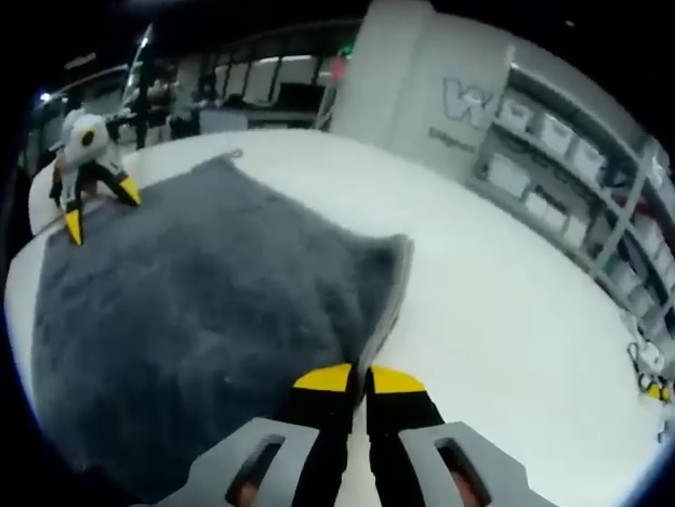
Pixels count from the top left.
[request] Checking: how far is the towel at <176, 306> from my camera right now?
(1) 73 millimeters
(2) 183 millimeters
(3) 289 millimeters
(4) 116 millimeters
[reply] 4
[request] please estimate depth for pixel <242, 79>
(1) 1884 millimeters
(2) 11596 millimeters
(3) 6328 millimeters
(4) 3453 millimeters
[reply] 4
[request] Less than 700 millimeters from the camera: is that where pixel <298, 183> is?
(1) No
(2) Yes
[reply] 2
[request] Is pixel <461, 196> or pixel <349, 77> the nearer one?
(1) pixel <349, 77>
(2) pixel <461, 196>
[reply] 2
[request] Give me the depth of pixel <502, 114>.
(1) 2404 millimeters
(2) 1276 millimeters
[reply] 2
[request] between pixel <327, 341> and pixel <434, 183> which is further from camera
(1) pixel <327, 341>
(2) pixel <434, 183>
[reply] 2
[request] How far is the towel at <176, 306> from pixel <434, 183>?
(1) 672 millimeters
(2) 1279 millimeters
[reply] 1
